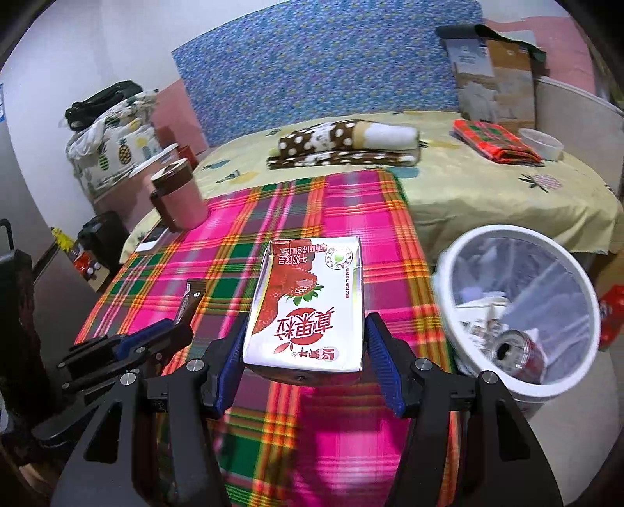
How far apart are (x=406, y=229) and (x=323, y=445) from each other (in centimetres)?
26.9

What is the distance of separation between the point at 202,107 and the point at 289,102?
571mm

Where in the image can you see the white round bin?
(518,385)

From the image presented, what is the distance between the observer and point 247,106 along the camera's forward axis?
1217 mm

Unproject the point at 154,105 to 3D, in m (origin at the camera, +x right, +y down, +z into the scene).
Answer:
(-0.813, -0.838, 0.919)

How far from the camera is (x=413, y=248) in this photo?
273mm

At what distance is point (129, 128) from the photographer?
0.79 meters

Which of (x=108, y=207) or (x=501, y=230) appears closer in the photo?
(x=501, y=230)

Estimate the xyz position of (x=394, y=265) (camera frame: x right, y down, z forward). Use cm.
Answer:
(10.2, 0.6, 26.2)

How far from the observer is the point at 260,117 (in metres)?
1.26

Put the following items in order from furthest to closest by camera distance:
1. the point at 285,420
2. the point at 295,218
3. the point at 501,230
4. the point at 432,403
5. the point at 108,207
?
the point at 108,207, the point at 295,218, the point at 501,230, the point at 285,420, the point at 432,403

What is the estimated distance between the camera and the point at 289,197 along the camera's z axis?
1.442 ft

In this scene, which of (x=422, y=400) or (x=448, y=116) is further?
(x=448, y=116)

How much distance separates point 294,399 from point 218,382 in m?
0.13

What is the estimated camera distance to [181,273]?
0.35 metres

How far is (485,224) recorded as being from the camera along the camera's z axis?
44.0 cm

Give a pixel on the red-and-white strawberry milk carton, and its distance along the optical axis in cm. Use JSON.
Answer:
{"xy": [307, 304], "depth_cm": 10.6}

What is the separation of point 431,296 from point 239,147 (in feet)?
4.10

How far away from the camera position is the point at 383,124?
23.78 inches

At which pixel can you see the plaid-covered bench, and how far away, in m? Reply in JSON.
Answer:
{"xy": [343, 210], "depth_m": 0.366}
